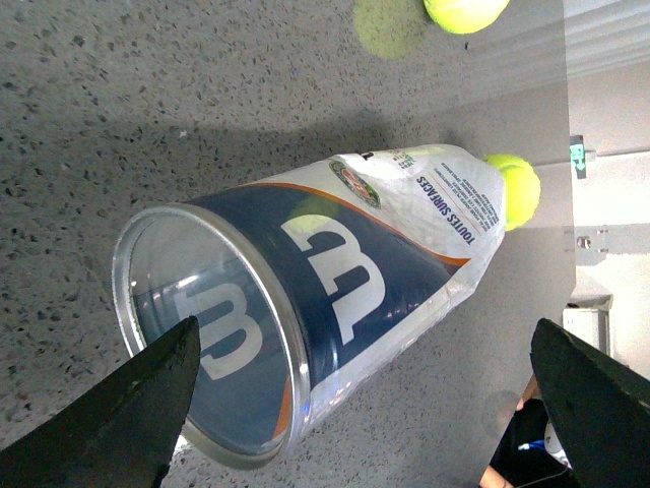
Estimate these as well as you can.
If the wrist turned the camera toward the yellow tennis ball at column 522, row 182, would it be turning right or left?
right
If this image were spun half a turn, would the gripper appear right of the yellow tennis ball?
yes
